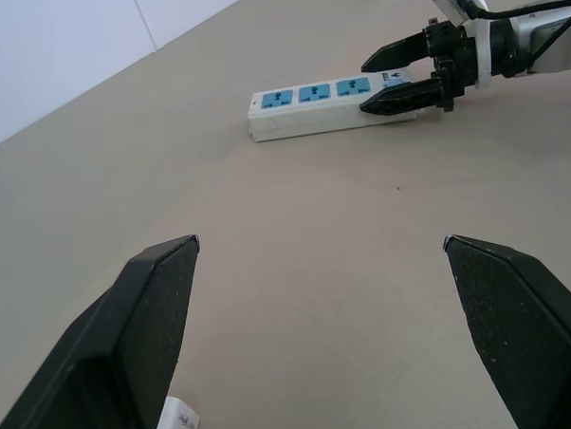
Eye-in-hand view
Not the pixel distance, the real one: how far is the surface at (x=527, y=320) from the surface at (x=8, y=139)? 72.3 cm
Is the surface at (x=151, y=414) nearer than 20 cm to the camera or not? yes
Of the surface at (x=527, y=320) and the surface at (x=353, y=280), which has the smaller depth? the surface at (x=527, y=320)
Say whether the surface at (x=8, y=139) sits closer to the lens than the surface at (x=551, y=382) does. no
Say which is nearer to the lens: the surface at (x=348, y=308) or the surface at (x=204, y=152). the surface at (x=348, y=308)
